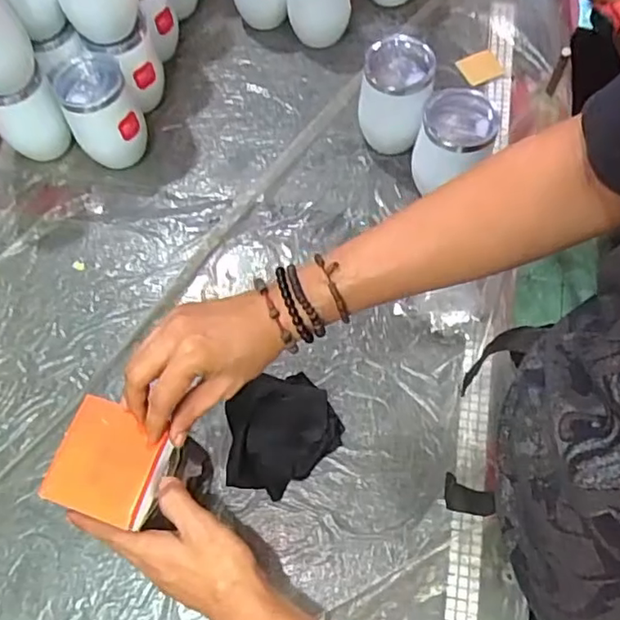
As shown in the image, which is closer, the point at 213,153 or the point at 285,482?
the point at 285,482

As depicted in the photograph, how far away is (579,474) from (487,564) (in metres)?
0.319

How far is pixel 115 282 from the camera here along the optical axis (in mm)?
698

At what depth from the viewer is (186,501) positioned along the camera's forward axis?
442 mm

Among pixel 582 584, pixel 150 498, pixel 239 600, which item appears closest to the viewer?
pixel 582 584

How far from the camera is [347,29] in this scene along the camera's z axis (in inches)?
33.44

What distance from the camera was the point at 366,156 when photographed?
760 millimetres

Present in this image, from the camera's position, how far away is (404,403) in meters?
0.617

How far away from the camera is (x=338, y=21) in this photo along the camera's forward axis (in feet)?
2.671

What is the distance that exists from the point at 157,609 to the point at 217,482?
0.127 m

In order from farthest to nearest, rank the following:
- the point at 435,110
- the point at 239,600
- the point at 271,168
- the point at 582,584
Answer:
the point at 271,168, the point at 435,110, the point at 239,600, the point at 582,584

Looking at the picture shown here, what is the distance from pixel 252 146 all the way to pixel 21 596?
57.1 centimetres

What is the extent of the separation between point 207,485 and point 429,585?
0.762 ft

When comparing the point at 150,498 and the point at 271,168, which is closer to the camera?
the point at 150,498

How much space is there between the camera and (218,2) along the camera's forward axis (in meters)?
0.910

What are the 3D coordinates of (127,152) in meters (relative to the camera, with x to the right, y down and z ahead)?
(-0.231, -0.199, 0.746)

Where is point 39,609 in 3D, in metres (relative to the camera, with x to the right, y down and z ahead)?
(-0.256, 0.284, 0.546)

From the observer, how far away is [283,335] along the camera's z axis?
460mm

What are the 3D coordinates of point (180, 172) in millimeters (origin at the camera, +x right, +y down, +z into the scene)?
(-169, -179, 767)

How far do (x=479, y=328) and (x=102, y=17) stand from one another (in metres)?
0.558

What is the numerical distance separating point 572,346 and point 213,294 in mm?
425

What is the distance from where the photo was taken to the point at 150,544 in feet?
1.480

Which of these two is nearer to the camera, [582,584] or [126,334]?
[582,584]
